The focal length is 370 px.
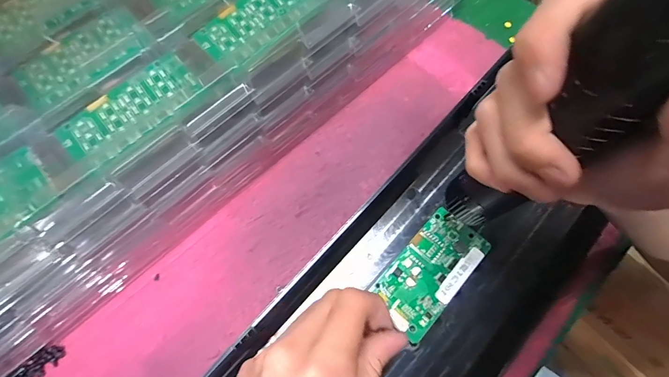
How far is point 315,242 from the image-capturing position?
0.979 ft

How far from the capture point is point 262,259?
29.5 centimetres

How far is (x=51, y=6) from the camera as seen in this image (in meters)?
0.299

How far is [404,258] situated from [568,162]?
15.8 cm

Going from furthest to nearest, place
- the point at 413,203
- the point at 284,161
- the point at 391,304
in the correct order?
the point at 284,161 → the point at 413,203 → the point at 391,304

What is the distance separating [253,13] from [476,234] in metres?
0.239

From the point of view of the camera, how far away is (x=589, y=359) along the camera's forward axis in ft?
2.749

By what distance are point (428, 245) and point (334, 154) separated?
111mm

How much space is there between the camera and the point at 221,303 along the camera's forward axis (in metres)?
0.284

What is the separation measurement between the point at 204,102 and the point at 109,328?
0.591 ft

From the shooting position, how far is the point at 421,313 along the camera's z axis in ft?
0.868

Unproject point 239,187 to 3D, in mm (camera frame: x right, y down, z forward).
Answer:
(-80, -1, 314)

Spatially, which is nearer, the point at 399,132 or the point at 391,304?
the point at 391,304

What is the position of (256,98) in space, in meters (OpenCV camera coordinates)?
(-0.055, -0.063, 0.264)

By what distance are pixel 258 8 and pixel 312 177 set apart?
13.8cm

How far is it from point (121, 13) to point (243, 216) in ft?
0.596

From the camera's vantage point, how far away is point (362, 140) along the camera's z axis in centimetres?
33.4

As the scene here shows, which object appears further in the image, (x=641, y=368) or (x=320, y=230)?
(x=641, y=368)

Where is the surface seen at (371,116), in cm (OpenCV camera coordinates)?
(3.4, -6.6, 34.3)

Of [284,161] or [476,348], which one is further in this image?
[284,161]

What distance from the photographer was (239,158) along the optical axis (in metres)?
0.303

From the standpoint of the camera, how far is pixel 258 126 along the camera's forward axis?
0.283 metres

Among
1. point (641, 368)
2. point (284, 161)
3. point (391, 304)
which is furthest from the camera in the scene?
point (641, 368)
